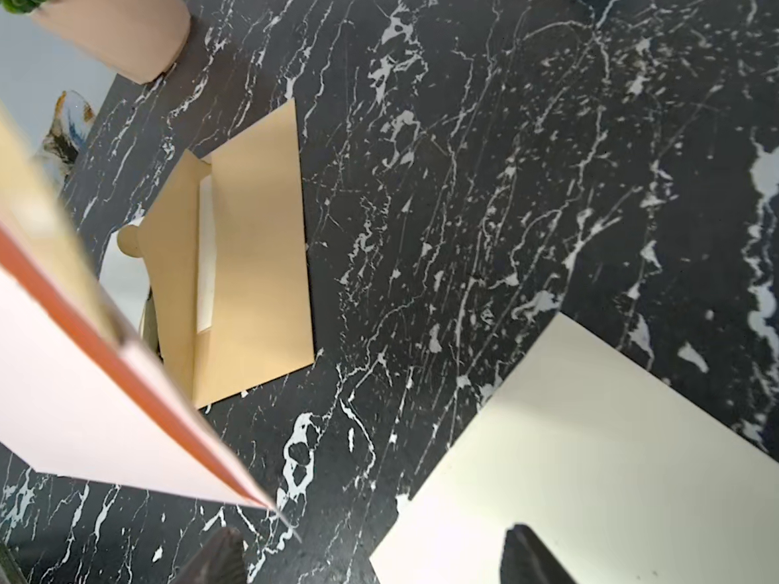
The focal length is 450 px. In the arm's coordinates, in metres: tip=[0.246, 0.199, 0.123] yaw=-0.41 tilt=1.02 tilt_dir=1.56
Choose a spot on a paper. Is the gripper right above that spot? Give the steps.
Paper: pixel (681, 527)
Where the gripper would land: (521, 534)
Error right in the image ≈ 0.056 m
Error up in the image ≈ 0.004 m
Image right, in the arm's axes = (cos(yaw), sin(yaw)) = (cos(-0.41), sin(-0.41)) = (0.917, -0.399)
Image up, in the arm's axes = (-sin(yaw), cos(yaw)) = (0.399, 0.917)
Move = error right × image right + error up × image up = 0.056 × (0.917, -0.399) + 0.004 × (0.399, 0.917) = (0.053, -0.019) m
New position = tip + move = (0.246, 0.199) + (0.053, -0.019) = (0.299, 0.180) m
Length of the move = √(0.053² + (-0.019)²) = 0.056 m
Lined up (within 0.02 m)? 0.056 ≥ 0.02, so no
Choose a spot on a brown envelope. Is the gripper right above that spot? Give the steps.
Brown envelope: pixel (253, 345)
Where the gripper would land: (521, 534)
Error right in the image ≈ -0.163 m
Error up in the image ≈ 0.102 m
Image right, in the arm's axes = (cos(yaw), sin(yaw)) = (cos(-0.41), sin(-0.41)) = (0.917, -0.399)
Image up, in the arm's axes = (-sin(yaw), cos(yaw)) = (0.399, 0.917)
Move = error right × image right + error up × image up = -0.163 × (0.917, -0.399) + 0.102 × (0.399, 0.917) = (-0.109, 0.159) m
New position = tip + move = (0.246, 0.199) + (-0.109, 0.159) = (0.137, 0.358) m
Length of the move = √((-0.109)² + 0.159²) = 0.193 m
Lined up (within 0.02 m)? 0.193 ≥ 0.02, so no
